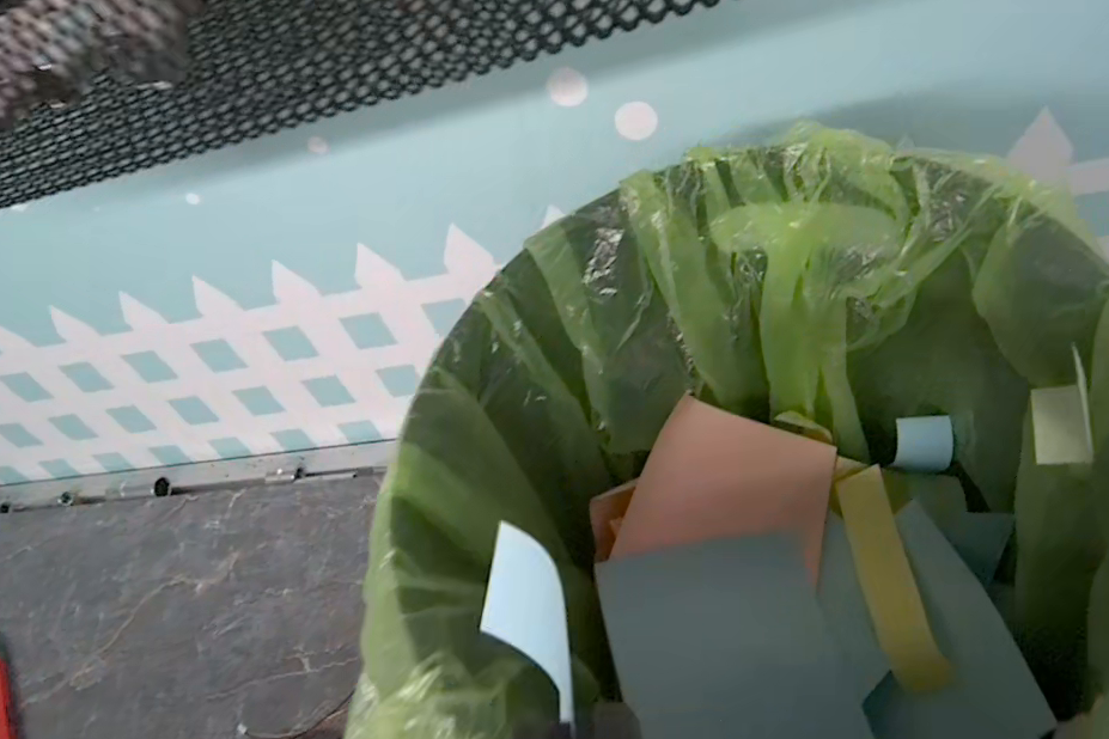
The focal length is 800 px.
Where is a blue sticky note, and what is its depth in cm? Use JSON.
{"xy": [743, 694], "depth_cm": 26.0}
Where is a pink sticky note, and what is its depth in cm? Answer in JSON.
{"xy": [735, 475], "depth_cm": 29.0}
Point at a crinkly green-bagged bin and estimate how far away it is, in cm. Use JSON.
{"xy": [839, 280], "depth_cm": 27.5}
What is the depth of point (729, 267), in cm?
27.1
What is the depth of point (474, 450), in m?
0.251
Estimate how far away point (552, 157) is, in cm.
41.7
